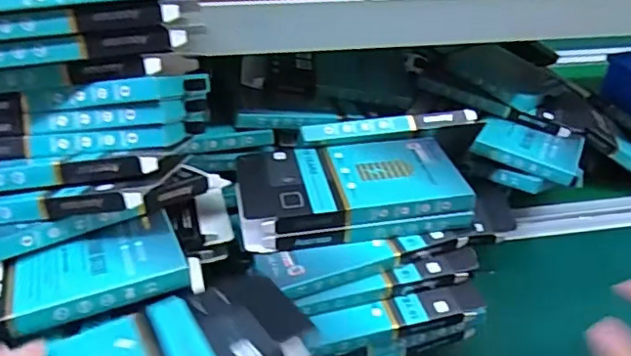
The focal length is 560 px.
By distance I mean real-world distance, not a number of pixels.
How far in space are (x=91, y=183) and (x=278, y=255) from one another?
120mm

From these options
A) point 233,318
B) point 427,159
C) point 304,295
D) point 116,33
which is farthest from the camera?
point 427,159

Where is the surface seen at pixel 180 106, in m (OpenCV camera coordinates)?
(-0.084, -0.044, 0.348)

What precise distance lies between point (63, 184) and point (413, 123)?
0.811 ft

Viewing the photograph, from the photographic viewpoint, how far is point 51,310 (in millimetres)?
278

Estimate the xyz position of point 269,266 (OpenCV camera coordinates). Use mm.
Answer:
(-29, 56, 357)

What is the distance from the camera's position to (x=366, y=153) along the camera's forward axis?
0.411m

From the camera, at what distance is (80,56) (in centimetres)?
30.7

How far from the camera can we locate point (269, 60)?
19.32 inches

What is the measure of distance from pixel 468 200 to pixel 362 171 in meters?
0.073

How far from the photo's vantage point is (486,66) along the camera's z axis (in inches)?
20.50

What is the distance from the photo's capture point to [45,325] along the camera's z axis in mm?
279

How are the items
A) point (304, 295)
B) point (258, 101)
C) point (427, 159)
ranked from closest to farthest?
point (304, 295) → point (427, 159) → point (258, 101)

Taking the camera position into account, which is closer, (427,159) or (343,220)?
(343,220)

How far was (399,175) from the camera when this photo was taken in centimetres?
38.8

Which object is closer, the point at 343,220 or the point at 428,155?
the point at 343,220

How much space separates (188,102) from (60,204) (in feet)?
0.327

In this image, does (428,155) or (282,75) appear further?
(282,75)

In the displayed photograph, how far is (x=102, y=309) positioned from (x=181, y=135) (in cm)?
11.9

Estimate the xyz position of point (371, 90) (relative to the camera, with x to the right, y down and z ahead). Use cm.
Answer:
(5.0, -7.8, 50.2)

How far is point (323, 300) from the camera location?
351mm

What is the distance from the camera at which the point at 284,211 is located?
353 millimetres

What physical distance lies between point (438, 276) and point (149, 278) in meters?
0.184
